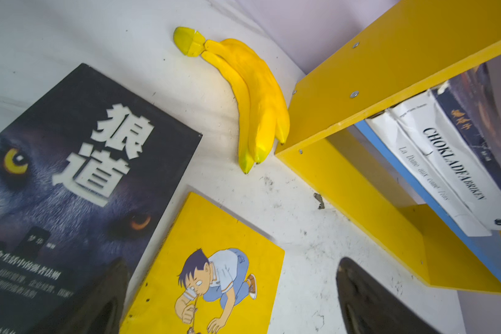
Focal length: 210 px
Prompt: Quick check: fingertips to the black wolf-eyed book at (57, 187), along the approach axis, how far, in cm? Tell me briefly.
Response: The approach-axis offset between the TCP and the black wolf-eyed book at (57, 187) is 8.2cm.

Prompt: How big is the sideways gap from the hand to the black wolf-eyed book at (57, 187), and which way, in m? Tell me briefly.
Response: Measured left/right from the fingertips, the black wolf-eyed book at (57, 187) sits 0.151m left.

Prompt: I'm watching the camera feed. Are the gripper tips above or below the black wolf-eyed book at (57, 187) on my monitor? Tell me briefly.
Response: The gripper tips appear below the black wolf-eyed book at (57, 187) in the image.

